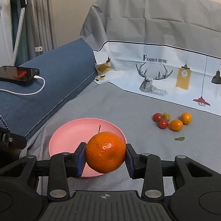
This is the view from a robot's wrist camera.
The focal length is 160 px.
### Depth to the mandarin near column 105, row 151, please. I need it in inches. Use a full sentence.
The distance between the lens and the mandarin near column 105, row 151 is 4.7 in.

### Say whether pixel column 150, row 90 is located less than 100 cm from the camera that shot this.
yes

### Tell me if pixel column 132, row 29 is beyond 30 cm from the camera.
yes

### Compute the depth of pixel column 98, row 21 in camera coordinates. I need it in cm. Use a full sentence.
Pixel column 98, row 21 has a depth from the camera of 70.0 cm.

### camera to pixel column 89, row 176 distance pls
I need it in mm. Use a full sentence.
The z-distance from the camera to pixel column 89, row 176 is 331 mm.

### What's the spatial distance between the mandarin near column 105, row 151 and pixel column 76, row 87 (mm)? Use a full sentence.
The distance separating the mandarin near column 105, row 151 and pixel column 76, row 87 is roughly 521 mm.

